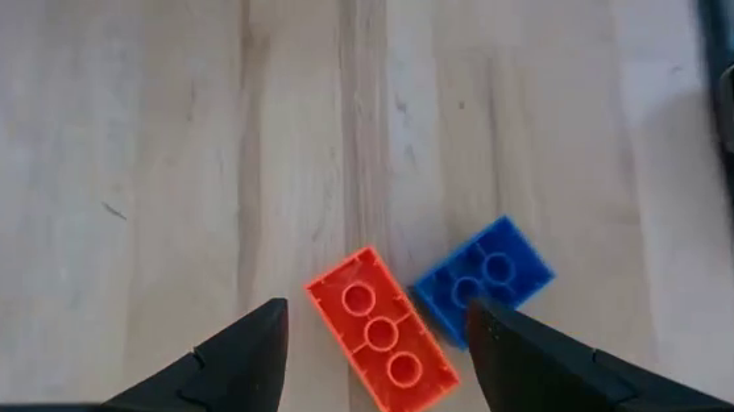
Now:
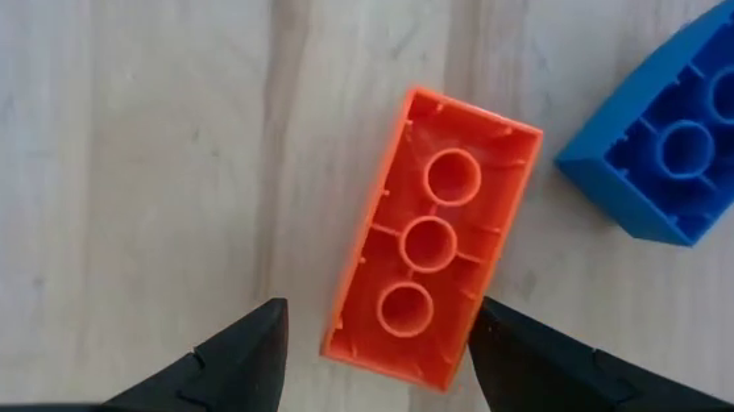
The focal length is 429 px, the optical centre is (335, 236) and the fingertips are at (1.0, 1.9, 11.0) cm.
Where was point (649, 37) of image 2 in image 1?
[462, 215]
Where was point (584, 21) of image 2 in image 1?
[423, 210]
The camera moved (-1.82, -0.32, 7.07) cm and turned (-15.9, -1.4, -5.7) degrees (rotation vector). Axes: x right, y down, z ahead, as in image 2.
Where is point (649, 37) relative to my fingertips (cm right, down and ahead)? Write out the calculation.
In image 1: (462, 215)
Lens distortion: small
With the camera's turn undone = (462, 215) rotated by (15.9, 1.4, 5.7) degrees = (488, 105)
Parallax in x = 488 − 649 = -161 px
Pixels from centre = 488 − 335 = 153 px
Depth = (focal length × move right − pixels from centre × move ahead) / parallax = (429 × (-1.82) − 153 × 7.07) / (-161) = (-780.78 − 1081.71) / (-161) = -1862.49 / (-161) = 11.6 cm
Right of the camera ≈ 8.6 cm
Down from the camera ≈ -5.5 cm
From the fingertips = (right, down, depth) − fingertips = (8.6, -5.5, 11.6) − (1.0, 1.9, 11.0) = (7.6, -7.4, 0.6) cm
Between the fingers? no
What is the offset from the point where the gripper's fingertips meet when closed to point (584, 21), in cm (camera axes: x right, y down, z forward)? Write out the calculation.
In image 1: (423, 210)
Lens distortion: small
With the camera's turn undone = (423, 210) rotated by (15.9, 1.4, 5.7) degrees = (448, 95)
Parallax in x = 448 − 584 = -136 px
Pixels from centre = 448 − 335 = 113 px
Depth = (focal length × move right − pixels from centre × move ahead) / parallax = (429 × (-1.82) − 113 × 7.07) / (-136) = (-780.78 − 798.91) / (-136) = -1579.69 / (-136) = 11.6 cm
Right of the camera = (x − centre x) × depth / focal length = (584 − 335) × 11.6 / 429 = 6.7 cm
Down from the camera = (y − centre y) × depth / focal length = (21 − 236) × 11.6 / 429 = -5.8 cm
From the fingertips = (right, down, depth) − fingertips = (6.7, -5.8, 11.6) − (1.0, 1.9, 11.0) = (5.7, -7.7, 0.6) cm
Between the fingers? no
